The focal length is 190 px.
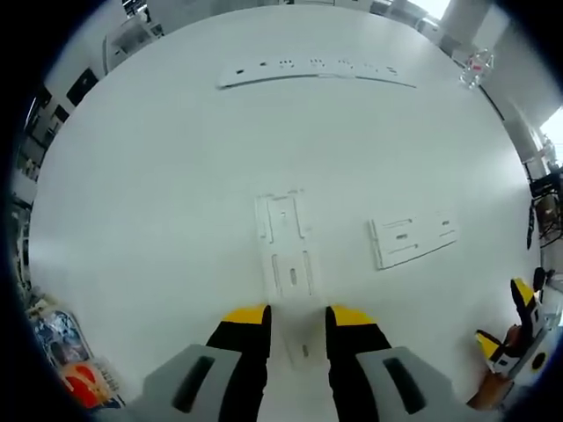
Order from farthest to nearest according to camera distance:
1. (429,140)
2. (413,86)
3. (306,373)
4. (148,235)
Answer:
1. (413,86)
2. (429,140)
3. (148,235)
4. (306,373)

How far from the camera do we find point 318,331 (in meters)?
0.114

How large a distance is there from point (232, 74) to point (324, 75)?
0.398 feet

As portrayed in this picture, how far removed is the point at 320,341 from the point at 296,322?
24 mm

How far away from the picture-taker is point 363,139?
157 millimetres

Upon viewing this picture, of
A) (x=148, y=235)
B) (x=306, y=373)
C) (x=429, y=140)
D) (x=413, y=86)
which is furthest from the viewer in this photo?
(x=413, y=86)

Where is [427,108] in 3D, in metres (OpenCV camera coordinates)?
(0.184, -0.151, 0.176)

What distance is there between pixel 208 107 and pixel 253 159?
0.100m

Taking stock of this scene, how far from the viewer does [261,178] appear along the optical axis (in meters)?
0.147

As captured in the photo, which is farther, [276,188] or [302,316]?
[276,188]

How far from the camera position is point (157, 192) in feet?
0.473

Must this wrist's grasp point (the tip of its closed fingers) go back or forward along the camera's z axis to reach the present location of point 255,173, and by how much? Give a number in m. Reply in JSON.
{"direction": "forward", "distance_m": 0.024}

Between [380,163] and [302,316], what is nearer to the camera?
[302,316]

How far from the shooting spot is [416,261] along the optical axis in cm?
13.3

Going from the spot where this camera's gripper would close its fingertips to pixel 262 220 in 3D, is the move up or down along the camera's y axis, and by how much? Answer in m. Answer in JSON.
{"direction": "up", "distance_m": 0.048}

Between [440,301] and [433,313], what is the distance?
13mm

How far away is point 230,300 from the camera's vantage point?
4.88 inches

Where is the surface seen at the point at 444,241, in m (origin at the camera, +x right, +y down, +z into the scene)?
(0.146, 0.024, 0.137)

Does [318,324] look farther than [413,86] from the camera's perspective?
No

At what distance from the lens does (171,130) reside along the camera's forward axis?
162 millimetres

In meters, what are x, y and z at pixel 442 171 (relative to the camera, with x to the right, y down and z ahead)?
(0.164, -0.050, 0.153)

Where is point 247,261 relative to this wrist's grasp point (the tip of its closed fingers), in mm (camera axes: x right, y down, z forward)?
(-32, -18, 7)

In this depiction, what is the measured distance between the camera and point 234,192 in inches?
5.69

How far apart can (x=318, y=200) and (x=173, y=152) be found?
153mm

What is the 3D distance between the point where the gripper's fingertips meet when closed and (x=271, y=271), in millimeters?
19

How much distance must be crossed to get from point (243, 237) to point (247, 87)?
175 millimetres

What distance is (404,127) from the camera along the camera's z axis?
16.4 centimetres
